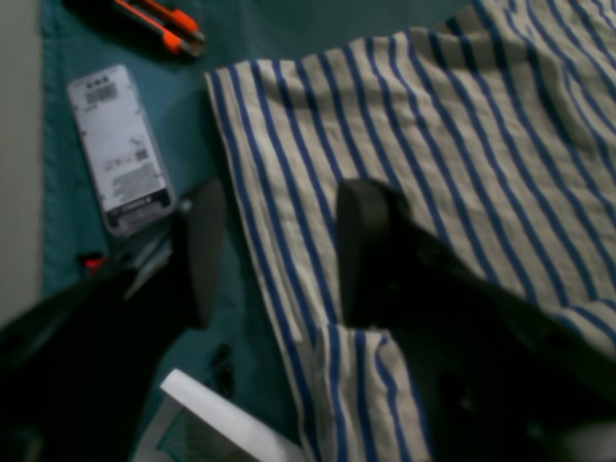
Prompt: Need depth of point column 153, row 205 from the camera. Roughly is fine. Reply in plain English.
Response: The depth at point column 153, row 205 is 9 inches.

Prompt: How far is point column 228, row 154 from where the picture was taken? Roughly is fine. Reply in plain English.
Response: Point column 228, row 154 is at a depth of 9 inches.

Prompt: Please verify whether the lens is less than 16 inches from point column 416, row 115. Write 1 for yes and 0 for no.
Response: 1

